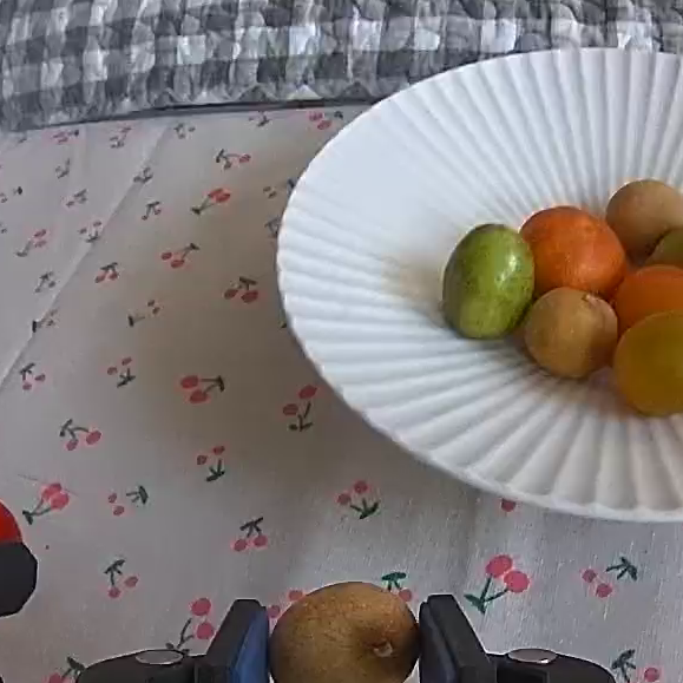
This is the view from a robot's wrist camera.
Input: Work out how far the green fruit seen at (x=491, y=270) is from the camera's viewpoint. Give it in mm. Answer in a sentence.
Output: The green fruit seen at (x=491, y=270) sits 255 millimetres from the camera.
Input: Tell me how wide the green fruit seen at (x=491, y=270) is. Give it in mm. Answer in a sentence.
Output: A grasp on the green fruit seen at (x=491, y=270) requires a jaw opening of about 27 millimetres.
